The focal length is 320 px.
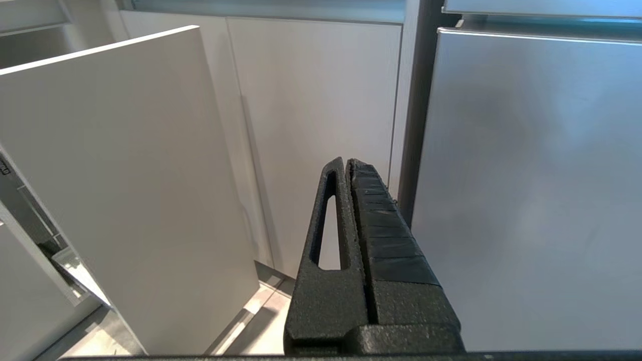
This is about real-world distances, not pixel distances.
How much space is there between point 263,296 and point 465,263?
2.353ft

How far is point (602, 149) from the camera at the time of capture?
12.46 inches

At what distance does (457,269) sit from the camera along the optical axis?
492 millimetres

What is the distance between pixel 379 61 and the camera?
0.472m

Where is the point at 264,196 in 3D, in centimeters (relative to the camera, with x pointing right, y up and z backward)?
(-13.8, -3.2, -78.8)

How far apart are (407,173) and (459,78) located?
0.764 ft

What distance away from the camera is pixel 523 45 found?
1.005 feet

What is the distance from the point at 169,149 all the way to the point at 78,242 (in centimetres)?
18.6

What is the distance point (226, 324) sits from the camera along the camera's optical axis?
838mm

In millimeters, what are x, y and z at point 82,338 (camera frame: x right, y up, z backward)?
(-685, -447, -917)

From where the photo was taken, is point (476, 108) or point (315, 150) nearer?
point (476, 108)

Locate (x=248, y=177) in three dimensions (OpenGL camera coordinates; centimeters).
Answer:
(-17.6, 1.4, -78.0)

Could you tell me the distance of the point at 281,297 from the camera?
101.5 centimetres

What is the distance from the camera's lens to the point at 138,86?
18.17 inches

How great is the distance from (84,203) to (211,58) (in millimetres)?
349

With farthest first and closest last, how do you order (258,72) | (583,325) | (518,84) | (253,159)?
(253,159) → (258,72) → (583,325) → (518,84)

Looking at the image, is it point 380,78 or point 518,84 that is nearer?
point 518,84

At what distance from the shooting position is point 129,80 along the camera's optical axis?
447 mm

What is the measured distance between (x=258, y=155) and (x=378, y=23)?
0.385 m

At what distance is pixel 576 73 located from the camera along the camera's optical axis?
0.973 feet

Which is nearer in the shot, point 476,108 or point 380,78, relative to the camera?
point 476,108

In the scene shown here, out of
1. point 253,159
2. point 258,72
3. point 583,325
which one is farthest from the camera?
point 253,159

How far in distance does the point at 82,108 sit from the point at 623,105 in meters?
0.595
